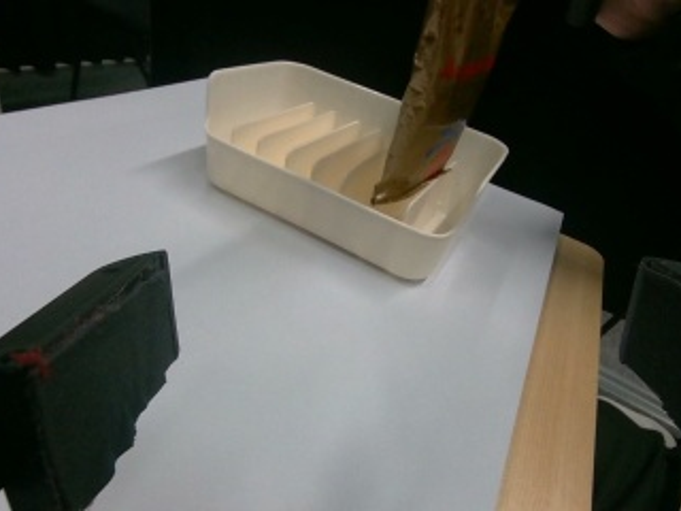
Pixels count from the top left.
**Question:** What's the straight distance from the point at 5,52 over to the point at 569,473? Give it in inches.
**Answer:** Approximately 99.2 inches

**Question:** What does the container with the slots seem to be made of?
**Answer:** Cream-coloured plastic

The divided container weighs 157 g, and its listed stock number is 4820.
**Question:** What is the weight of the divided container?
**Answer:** The divided container weighs 157 g.

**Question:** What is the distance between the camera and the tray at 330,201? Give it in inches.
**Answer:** Approximately 13.5 inches

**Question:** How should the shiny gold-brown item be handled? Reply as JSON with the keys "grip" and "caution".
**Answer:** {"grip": "Hold it gently near its upper end and keep it steady while lowering it between the dividers.", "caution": "Avoid squeezing hard, as the thin wrapping could crumple or tear."}

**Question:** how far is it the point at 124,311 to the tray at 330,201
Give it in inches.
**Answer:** Approximately 11.1 inches

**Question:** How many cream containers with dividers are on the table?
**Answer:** There is one cream container with dividers on the table.

